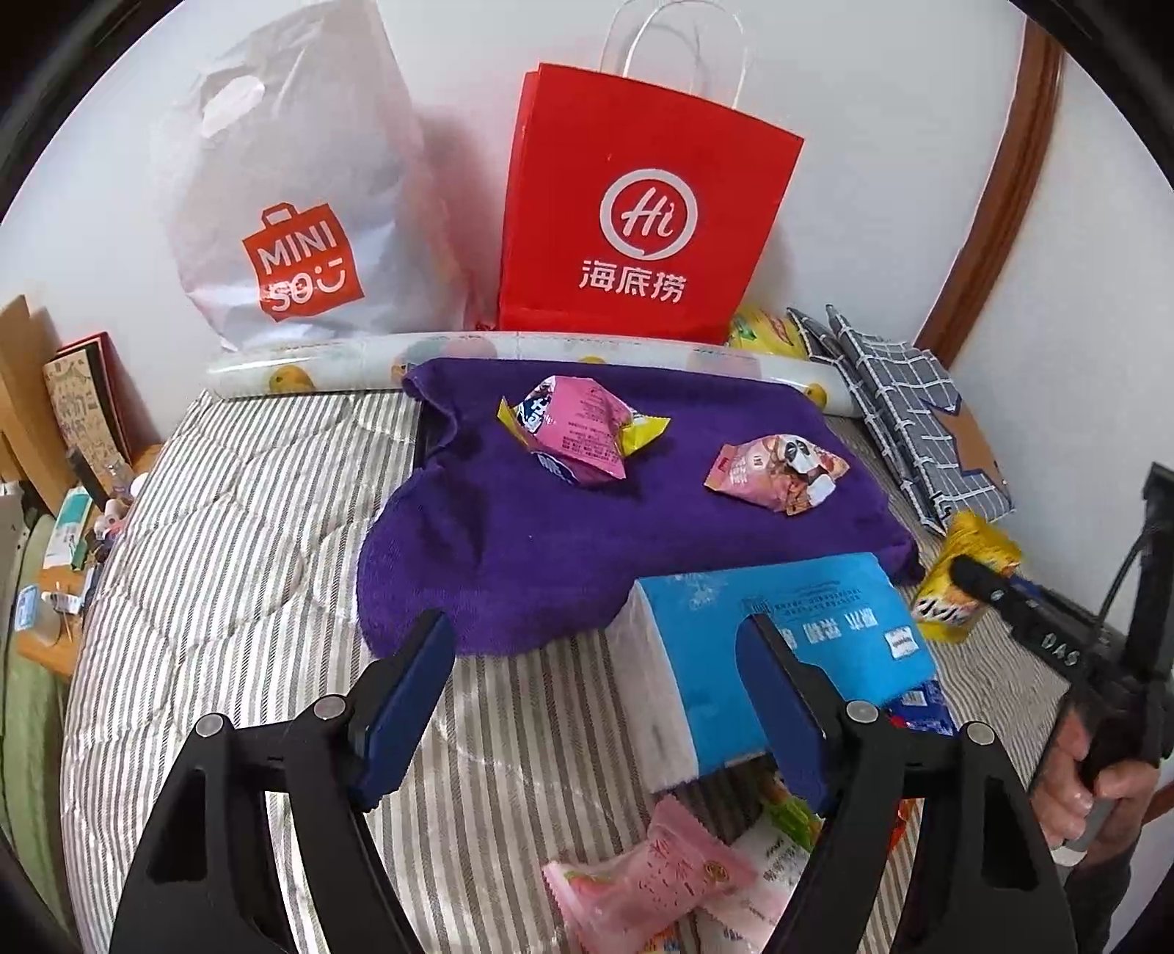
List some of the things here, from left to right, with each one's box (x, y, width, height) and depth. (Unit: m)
- rolled plastic sheet: [207, 332, 655, 86], 0.304 m
- purple towel: [357, 358, 564, 298], 0.248 m
- pink snack package: [497, 376, 172, 110], 0.254 m
- red paper bag: [499, 64, 304, 279], 0.317 m
- blue cardboard box: [606, 553, 330, 238], 0.148 m
- pink snack package: [705, 434, 144, 81], 0.291 m
- gray checkered cloth: [790, 305, 223, 228], 0.467 m
- blue snack package: [885, 679, 72, 58], 0.201 m

